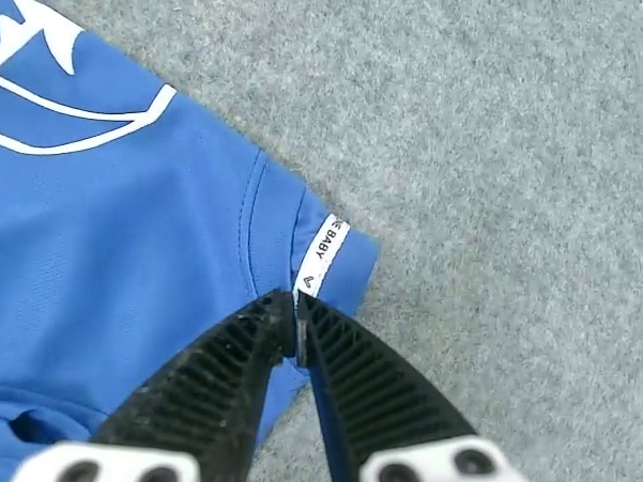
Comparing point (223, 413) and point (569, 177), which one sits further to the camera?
point (569, 177)

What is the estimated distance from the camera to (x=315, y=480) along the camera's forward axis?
228 millimetres

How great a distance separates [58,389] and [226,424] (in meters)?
0.13

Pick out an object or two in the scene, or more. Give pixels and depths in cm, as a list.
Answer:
- blue shirt [116,224]: 19.2 cm
- small white label [321,255]: 20.1 cm

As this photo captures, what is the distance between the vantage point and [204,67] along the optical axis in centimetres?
22.1

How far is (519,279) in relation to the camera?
271 millimetres

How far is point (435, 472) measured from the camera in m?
0.07

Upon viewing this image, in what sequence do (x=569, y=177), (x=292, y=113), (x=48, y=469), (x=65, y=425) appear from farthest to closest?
(x=569, y=177)
(x=292, y=113)
(x=65, y=425)
(x=48, y=469)

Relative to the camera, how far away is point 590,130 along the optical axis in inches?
11.41

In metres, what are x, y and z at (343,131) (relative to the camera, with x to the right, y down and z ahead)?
(0.011, -0.054, 0.241)

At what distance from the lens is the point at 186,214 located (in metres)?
0.20

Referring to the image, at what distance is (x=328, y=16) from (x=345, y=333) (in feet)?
0.60

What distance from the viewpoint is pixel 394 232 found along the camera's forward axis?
0.810 ft

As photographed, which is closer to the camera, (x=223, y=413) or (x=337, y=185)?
(x=223, y=413)

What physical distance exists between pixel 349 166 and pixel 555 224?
13.0cm

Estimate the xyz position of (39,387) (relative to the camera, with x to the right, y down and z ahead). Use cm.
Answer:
(-10.6, 5.5, 18.3)

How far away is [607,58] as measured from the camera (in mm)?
296

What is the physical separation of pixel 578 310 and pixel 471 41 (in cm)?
16.5
